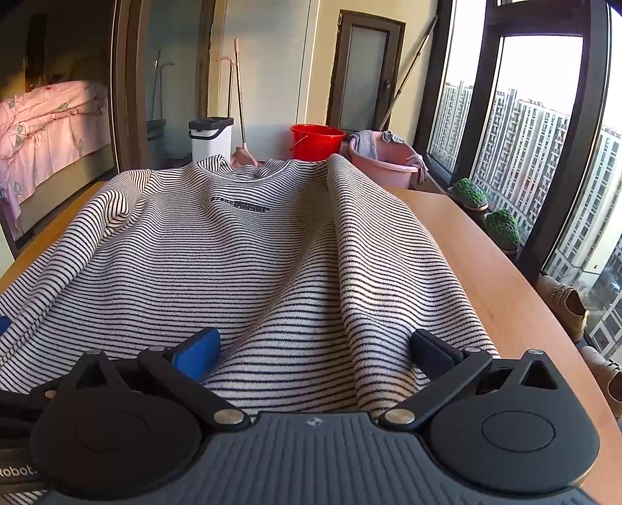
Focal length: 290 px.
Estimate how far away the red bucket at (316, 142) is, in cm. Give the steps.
Real size ≈ 28.0 cm
Edges: (293, 142), (341, 142)
Apparent size = 341 − 293 = 48 px
Depth = focal length × real size / apparent size = 290 × 28.0 / 48 = 169.2 cm
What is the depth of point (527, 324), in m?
0.189
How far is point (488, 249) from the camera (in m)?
0.288
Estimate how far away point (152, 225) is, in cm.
19.2
